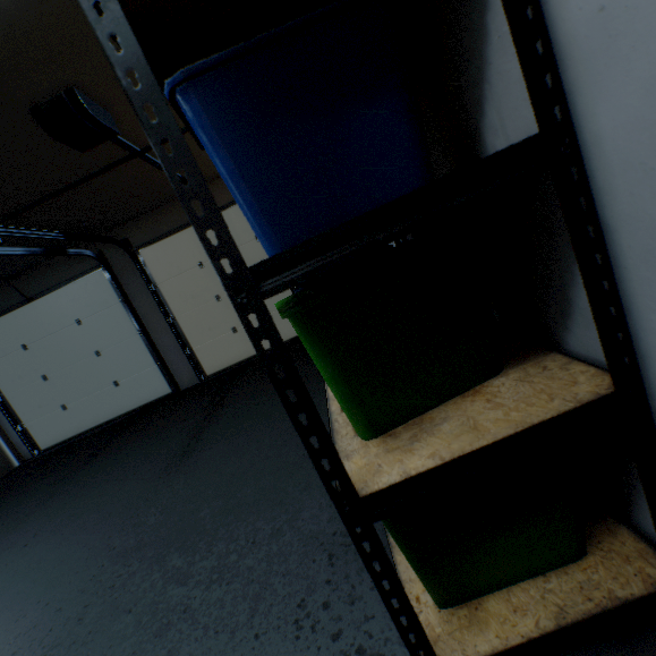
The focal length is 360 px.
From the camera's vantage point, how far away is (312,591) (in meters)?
1.21

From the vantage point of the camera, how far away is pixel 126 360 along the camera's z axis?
5339 mm

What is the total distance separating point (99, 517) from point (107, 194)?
3105mm

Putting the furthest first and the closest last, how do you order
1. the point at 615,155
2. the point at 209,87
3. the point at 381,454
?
the point at 381,454 > the point at 209,87 > the point at 615,155

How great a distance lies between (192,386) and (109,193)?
283cm

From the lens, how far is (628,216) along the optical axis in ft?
1.87

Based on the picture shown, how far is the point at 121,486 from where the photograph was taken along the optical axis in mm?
2836

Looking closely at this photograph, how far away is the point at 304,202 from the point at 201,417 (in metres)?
3.42

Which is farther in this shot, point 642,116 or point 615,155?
point 615,155

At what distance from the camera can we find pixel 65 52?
1.88 meters

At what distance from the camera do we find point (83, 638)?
145cm

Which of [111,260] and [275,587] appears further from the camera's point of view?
[111,260]

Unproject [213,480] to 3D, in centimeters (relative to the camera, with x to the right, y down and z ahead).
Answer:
(-73, 97, 226)

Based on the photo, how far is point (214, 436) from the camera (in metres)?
3.00

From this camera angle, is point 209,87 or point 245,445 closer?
point 209,87

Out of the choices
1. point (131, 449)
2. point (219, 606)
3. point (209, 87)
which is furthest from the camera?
point (131, 449)

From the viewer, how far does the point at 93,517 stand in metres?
2.52

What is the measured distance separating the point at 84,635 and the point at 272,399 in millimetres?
1977

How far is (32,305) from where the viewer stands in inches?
202

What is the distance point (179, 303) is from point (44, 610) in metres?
3.96

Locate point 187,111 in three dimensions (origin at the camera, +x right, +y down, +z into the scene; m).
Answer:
(-0.26, -0.41, 0.68)

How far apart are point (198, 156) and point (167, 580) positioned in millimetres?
3855

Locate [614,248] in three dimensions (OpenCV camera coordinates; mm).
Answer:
(481, -133, 619)
